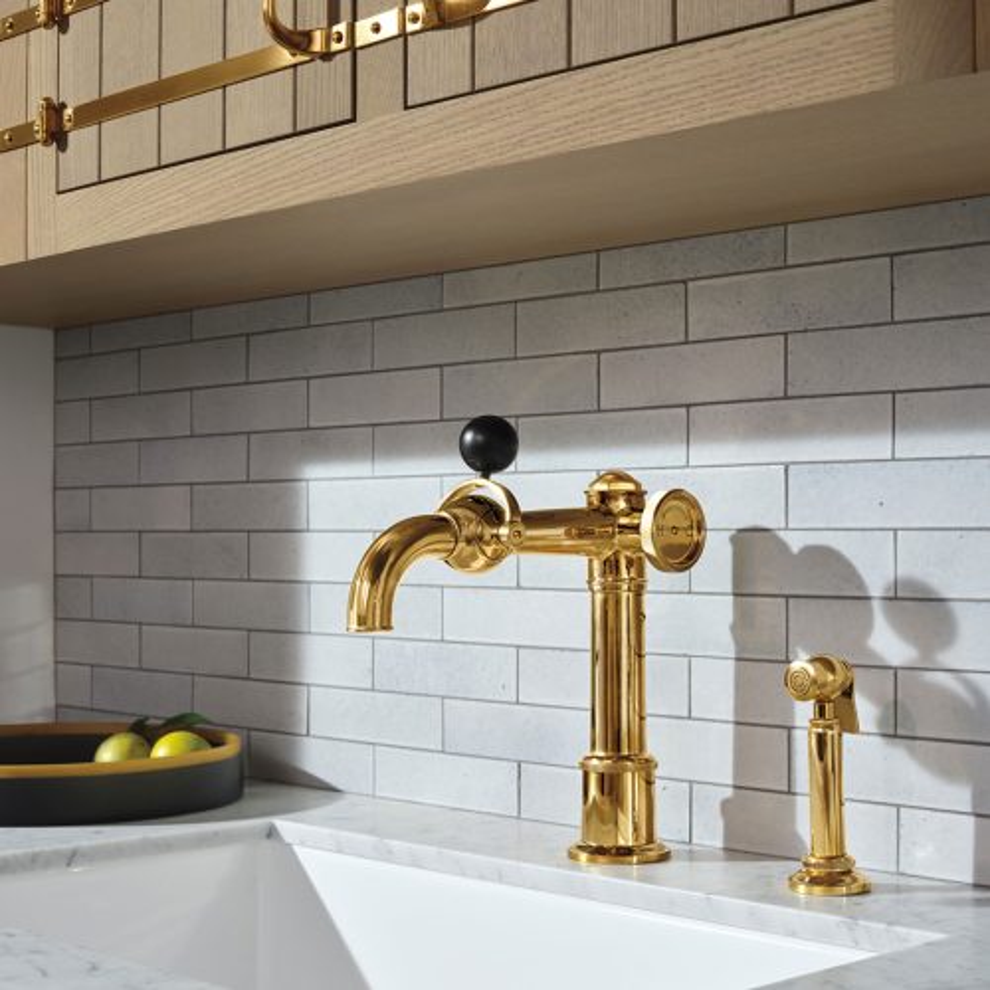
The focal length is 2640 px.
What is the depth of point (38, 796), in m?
2.007
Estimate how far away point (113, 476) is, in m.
2.427
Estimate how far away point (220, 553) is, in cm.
230.2
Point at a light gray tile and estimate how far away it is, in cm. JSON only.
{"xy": [791, 299], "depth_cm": 187.7}
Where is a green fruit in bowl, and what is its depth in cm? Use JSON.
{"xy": [177, 745], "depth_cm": 210.7}
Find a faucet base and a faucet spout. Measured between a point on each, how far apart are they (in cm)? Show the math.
Faucet base: pixel (618, 854), depth ≈ 185.5 cm
Faucet spout: pixel (395, 567), depth ≈ 176.3 cm
Difference in the image plane ≈ 25.6 cm
Depth difference = 185.5 − 176.3 = 9.2 cm
Total distance = √(difference in the image plane² + depth difference²) = √(25.6² + 9.2²) = 27.2 cm
